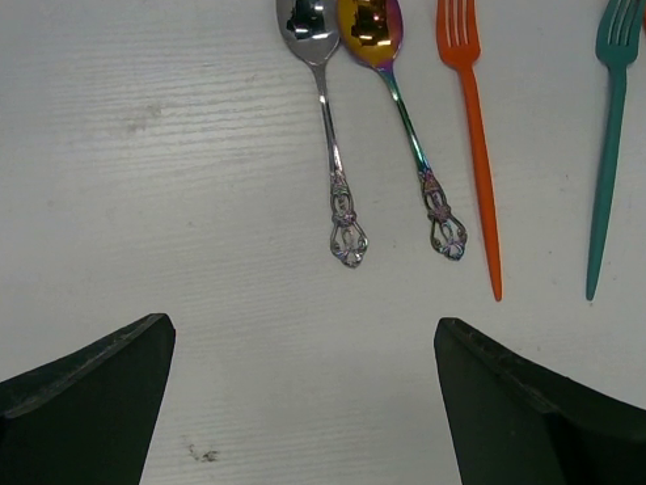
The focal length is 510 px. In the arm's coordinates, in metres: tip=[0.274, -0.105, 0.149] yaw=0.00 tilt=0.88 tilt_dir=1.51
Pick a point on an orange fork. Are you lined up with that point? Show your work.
Orange fork: at (456, 32)
Going straight down, the gripper lands at: (295, 298)
Gap right in the picture: about 0.086 m
Gap up in the picture: about 0.146 m
Picture right, in the arm's axes = (cos(yaw), sin(yaw)) = (cos(0.00), sin(0.00)) = (1.000, 0.000)
Picture up, in the arm's axes = (-sin(yaw), cos(yaw)) = (0.000, 1.000)
Move = gap right * picture right + gap up * picture up = 0.086 * (1.000, 0.000) + 0.146 * (0.000, 1.000) = (0.086, 0.146) m
Goal = tip + move = (0.274, -0.105) + (0.086, 0.146) = (0.360, 0.041) m
Length of the move = sqrt(0.086^2 + 0.146^2) = 0.169 m
Lined up (within 0.02 m)? 0.169 >= 0.02, so no
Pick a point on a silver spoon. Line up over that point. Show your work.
Silver spoon: at (305, 5)
Going straight down, the gripper lands at: (295, 298)
Gap right in the picture: about 0.003 m
Gap up in the picture: about 0.149 m
Picture right, in the arm's axes = (cos(yaw), sin(yaw)) = (cos(0.00), sin(0.00)) = (1.000, 0.000)
Picture up, in the arm's axes = (-sin(yaw), cos(yaw)) = (0.000, 1.000)
Move = gap right * picture right + gap up * picture up = 0.003 * (1.000, 0.000) + 0.149 * (0.000, 1.000) = (0.003, 0.149) m
Goal = tip + move = (0.274, -0.105) + (0.003, 0.149) = (0.277, 0.044) m
Length of the move = sqrt(0.003^2 + 0.149^2) = 0.149 m
Already lined up (within 0.02 m)? 0.149 >= 0.02, so no
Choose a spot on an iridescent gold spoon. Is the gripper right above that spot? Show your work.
Iridescent gold spoon: at (367, 1)
Going straight down, the gripper lands at: (295, 298)
Gap right in the picture: about 0.034 m
Gap up in the picture: about 0.151 m
Picture right, in the arm's axes = (cos(yaw), sin(yaw)) = (cos(0.00), sin(0.00)) = (1.000, 0.000)
Picture up, in the arm's axes = (-sin(yaw), cos(yaw)) = (0.000, 1.000)
Move = gap right * picture right + gap up * picture up = 0.034 * (1.000, 0.000) + 0.151 * (0.000, 1.000) = (0.034, 0.151) m
Goal = tip + move = (0.274, -0.105) + (0.034, 0.151) = (0.308, 0.046) m
Length of the move = sqrt(0.034^2 + 0.151^2) = 0.155 m
Lined up (within 0.02 m)? 0.155 >= 0.02, so no
